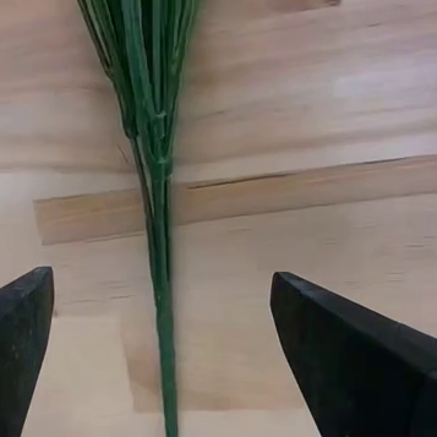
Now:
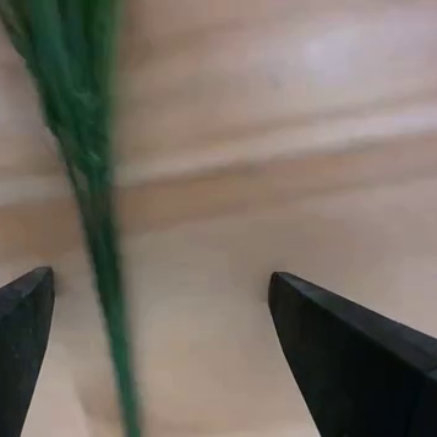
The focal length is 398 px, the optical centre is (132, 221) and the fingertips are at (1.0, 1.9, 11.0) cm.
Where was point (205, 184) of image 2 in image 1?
[246, 186]
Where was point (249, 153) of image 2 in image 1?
[282, 164]
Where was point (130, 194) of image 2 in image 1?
[186, 190]
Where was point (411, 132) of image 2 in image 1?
[422, 154]
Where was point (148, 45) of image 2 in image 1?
[209, 76]
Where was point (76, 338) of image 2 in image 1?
[131, 306]
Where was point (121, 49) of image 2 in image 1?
[187, 78]
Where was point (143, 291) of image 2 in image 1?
[191, 272]
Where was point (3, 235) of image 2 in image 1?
[80, 220]
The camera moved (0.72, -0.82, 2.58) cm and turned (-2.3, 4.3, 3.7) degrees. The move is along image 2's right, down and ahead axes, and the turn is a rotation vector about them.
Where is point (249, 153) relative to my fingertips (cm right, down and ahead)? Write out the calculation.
In image 1: (282, 164)
Lens distortion: small
With the camera's turn undone = (282, 164) rotated by (2.3, -4.3, -3.7) degrees = (245, 141)
Disparity in y = 141 − 153 = -12 px
Pixels from centre = 141 − 221 = -80 px
Depth = (focal length × move down − pixels from centre × move ahead) ÷ disparity = (398 × (-0.82) − (-80) × 2.58) ÷ (-12) = (-326.36 − (-206.4)) ÷ (-12) = -119.96 ÷ (-12) = 10.0 cm
Right of the camera = (x − centre x) × depth ÷ focal length = (249 − 132) × 10.0 ÷ 398 = 2.9 cm
Down from the camera = (y − centre y) × depth ÷ focal length = (153 − 221) × 10.0 ÷ 398 = -1.7 cm
From the fingertips = (right, down, depth) − fingertips = (2.9, -1.7, 10.0) − (1.0, 1.9, 11.0) = (1.9, -3.6, -1.0) cm
Would the fingertips close on that exact spot? no
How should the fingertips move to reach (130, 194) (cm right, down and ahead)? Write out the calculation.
In image 1: (186, 190)
Lens distortion: small
With the camera's turn undone = (186, 190) rotated by (2.3, -4.3, -3.7) degrees = (153, 172)
Disparity in x = 153 − 130 = 23 px
Pixels from centre = 153 − 132 = 21 px
Depth = (focal length × move right − pixels from centre × move ahead) ÷ disparity = (398 × 0.72 − 21 × 2.58) ÷ 23 = (286.56 − 54.18) ÷ 23 = 232.38 ÷ 23 = 10.1 cm
Right of the camera = (x − centre x) × depth ÷ focal length = (130 − 132) × 10.1 ÷ 398 = -0.1 cm
Down from the camera = (y − centre y) × depth ÷ focal length = (194 − 221) × 10.1 ÷ 398 = -0.7 cm
From the fingertips = (right, down, depth) − fingertips = (-0.1, -0.7, 10.1) − (1.0, 1.9, 11.0) = (-1.1, -2.6, -0.9) cm
Would the fingertips close on that exact spot? no
